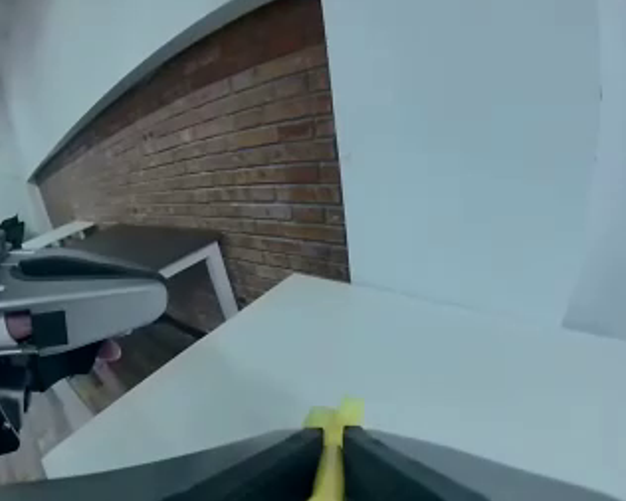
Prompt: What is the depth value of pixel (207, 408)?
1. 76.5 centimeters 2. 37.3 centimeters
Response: 2

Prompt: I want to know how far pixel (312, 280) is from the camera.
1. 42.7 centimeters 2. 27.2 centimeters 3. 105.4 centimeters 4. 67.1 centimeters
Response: 4

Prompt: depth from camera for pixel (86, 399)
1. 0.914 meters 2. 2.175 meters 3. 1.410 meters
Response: 3

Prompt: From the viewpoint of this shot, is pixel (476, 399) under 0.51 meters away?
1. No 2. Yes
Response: 2

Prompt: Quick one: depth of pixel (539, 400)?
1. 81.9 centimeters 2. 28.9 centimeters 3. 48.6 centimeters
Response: 2

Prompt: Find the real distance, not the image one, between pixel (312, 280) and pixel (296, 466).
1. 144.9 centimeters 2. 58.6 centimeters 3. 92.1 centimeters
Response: 2

